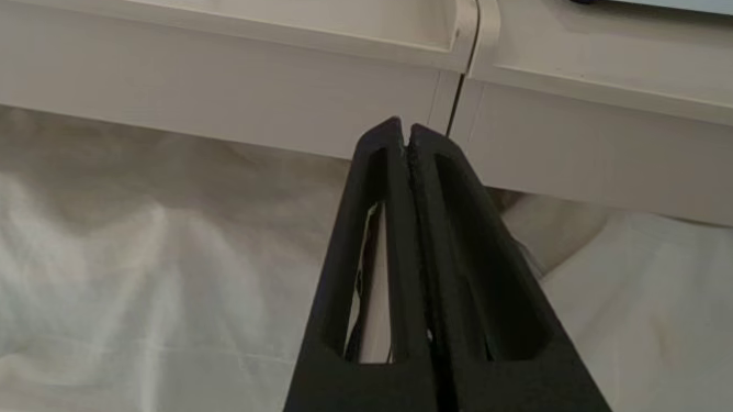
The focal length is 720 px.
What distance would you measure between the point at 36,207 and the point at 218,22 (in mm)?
372

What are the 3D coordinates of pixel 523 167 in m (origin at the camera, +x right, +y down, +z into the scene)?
(0.119, -0.030, 0.548)

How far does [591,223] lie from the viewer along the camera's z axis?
722mm

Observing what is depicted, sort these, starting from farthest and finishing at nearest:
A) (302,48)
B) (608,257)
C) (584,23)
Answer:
(608,257)
(584,23)
(302,48)

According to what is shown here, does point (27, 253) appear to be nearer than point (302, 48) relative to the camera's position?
No

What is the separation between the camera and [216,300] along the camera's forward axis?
0.759 m

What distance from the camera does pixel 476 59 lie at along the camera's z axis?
1.602ft

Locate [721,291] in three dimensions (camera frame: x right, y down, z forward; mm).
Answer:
(360, 86, 741)

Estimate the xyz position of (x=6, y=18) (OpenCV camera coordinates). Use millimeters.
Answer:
(-254, -132, 492)

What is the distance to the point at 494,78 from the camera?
497 millimetres

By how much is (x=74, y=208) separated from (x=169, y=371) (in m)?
0.200

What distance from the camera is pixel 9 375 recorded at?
0.780 m

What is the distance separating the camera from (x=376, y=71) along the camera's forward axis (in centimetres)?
50.5

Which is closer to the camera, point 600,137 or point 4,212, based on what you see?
point 600,137

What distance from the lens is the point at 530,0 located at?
60.7cm

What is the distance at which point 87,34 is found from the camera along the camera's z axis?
0.496 m

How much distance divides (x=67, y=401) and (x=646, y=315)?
62.0 cm

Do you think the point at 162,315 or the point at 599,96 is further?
the point at 162,315

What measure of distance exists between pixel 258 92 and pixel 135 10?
10.2 cm

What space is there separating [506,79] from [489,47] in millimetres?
28

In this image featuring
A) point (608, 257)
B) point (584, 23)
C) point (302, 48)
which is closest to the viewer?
point (302, 48)

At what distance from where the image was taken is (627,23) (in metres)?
0.601

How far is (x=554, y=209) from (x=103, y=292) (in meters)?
0.482
